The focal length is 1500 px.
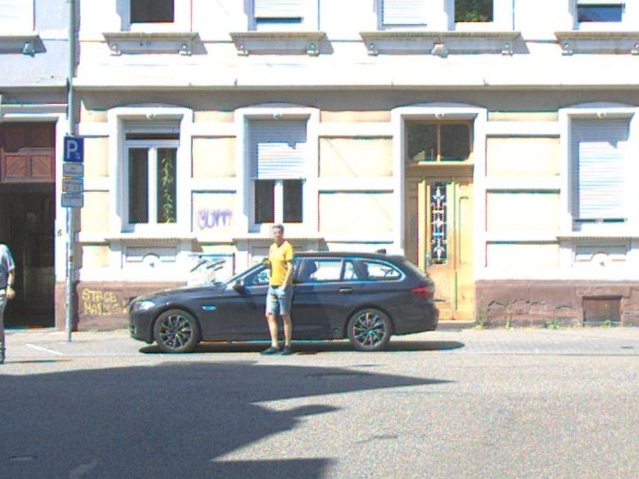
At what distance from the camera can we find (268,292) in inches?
891

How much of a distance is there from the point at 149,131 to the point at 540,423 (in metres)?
16.5

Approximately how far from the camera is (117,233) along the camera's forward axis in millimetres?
28013

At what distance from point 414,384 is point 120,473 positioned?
20.9 ft

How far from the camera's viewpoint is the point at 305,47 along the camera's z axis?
27.9 meters

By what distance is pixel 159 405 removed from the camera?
15067 millimetres

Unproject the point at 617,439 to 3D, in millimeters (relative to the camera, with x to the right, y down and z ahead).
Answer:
(2404, 1539, 11958)

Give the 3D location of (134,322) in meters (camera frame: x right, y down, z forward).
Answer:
(-2.92, 1.25, 23.76)

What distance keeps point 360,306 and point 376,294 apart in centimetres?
31

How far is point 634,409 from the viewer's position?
45.9ft

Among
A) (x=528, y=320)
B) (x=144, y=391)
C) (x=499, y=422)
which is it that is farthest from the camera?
(x=528, y=320)

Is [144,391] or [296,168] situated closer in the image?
[144,391]

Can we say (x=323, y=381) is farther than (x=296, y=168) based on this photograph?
No

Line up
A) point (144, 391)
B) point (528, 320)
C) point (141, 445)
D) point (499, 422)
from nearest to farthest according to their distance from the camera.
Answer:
point (141, 445) → point (499, 422) → point (144, 391) → point (528, 320)

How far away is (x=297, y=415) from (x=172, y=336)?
9.44 m

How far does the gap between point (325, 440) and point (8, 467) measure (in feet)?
8.22

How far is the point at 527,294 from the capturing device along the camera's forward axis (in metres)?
27.5

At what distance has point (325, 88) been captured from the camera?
27.8 m

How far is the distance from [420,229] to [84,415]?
14.3 m

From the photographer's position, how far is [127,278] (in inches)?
1104

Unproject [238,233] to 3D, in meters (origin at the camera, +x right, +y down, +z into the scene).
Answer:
(-1.50, -0.11, 27.96)

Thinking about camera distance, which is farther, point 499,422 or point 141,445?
point 499,422

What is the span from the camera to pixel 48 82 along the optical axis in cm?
2803
